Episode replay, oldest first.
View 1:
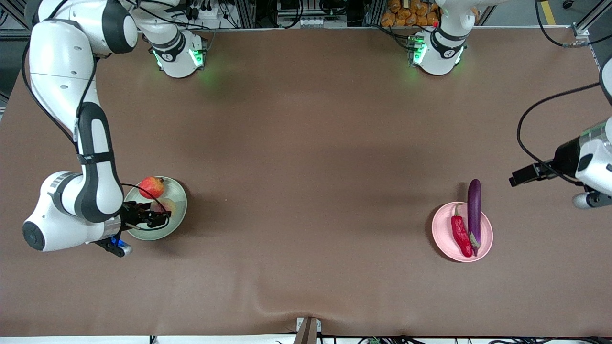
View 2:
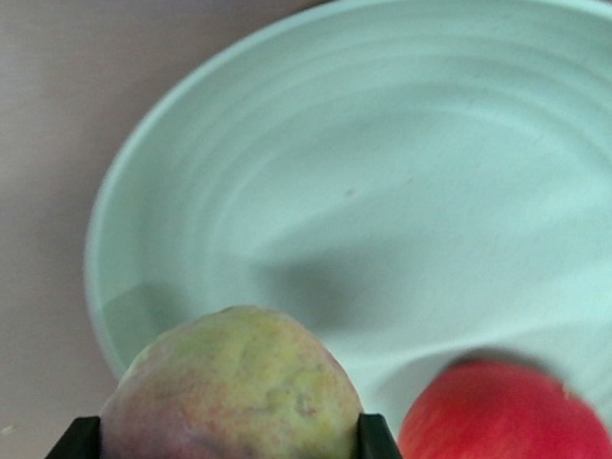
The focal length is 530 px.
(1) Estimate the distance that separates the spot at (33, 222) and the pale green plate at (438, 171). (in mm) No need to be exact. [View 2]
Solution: 159
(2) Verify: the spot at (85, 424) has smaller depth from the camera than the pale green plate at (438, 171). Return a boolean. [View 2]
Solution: true
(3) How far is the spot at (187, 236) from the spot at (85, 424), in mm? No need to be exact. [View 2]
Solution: 76
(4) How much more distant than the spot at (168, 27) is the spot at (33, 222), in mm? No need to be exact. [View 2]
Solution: 45
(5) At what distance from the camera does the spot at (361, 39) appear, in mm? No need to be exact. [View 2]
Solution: 150
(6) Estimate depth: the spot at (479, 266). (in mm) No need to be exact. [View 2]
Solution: 197
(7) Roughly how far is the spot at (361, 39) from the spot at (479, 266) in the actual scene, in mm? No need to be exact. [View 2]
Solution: 94
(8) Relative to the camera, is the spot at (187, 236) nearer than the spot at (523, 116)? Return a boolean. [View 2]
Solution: false
